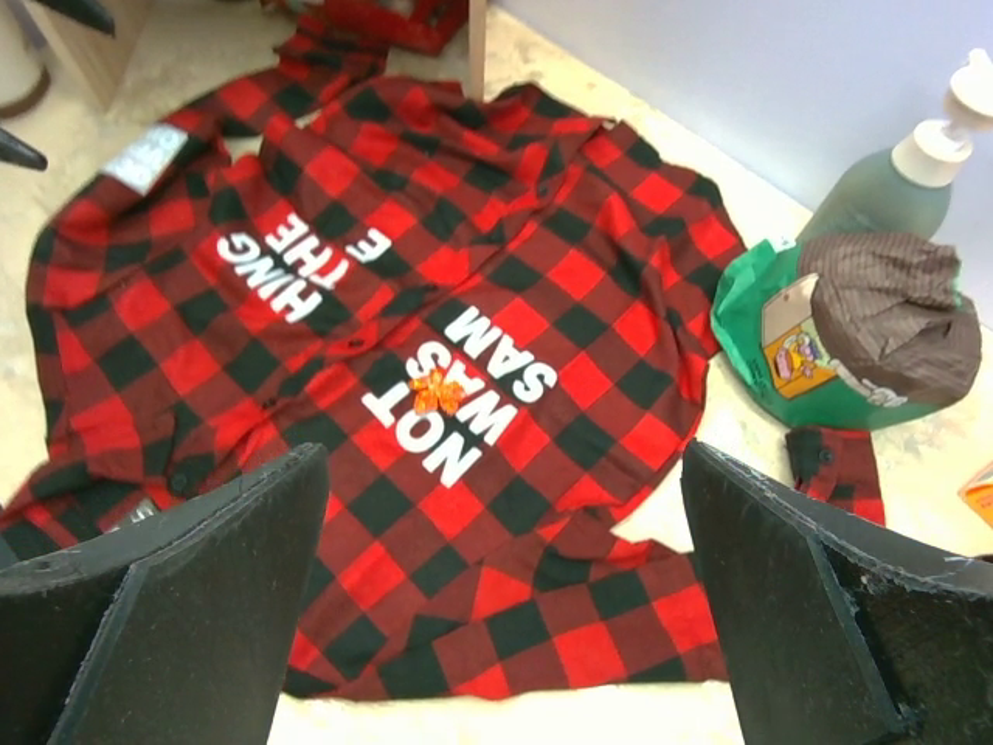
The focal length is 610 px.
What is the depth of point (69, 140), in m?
0.598
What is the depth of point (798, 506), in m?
0.099
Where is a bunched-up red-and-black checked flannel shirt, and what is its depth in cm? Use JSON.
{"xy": [253, 306], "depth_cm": 51.9}
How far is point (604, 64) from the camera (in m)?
0.688
